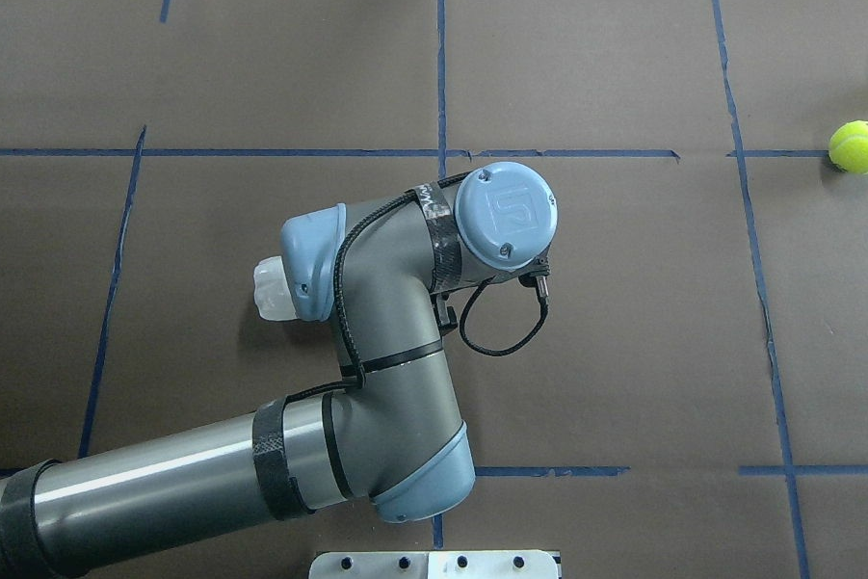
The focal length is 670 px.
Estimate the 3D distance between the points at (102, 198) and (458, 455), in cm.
64.3
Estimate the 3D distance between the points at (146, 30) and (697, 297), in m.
0.84
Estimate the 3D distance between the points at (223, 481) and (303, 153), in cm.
53.2
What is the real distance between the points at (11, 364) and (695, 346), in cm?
81.0
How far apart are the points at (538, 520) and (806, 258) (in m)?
0.47
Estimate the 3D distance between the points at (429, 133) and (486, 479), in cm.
44.1
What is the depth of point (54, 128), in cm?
90.2
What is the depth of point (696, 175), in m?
0.89
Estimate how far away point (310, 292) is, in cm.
45.0
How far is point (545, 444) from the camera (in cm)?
76.5
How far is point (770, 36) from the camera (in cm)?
96.7
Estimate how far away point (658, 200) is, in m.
0.87
